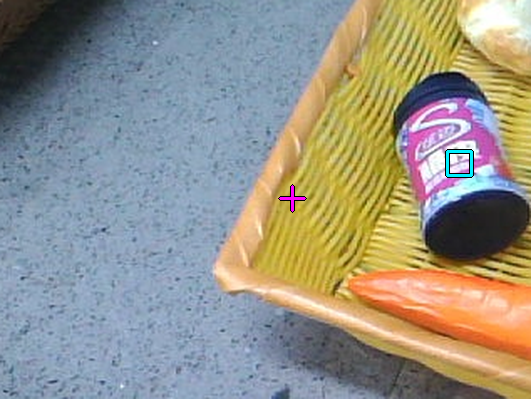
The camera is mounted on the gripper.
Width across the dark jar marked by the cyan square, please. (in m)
0.041 metres

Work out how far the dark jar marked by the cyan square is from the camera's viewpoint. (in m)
0.358 metres

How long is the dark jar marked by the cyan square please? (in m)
0.090 metres

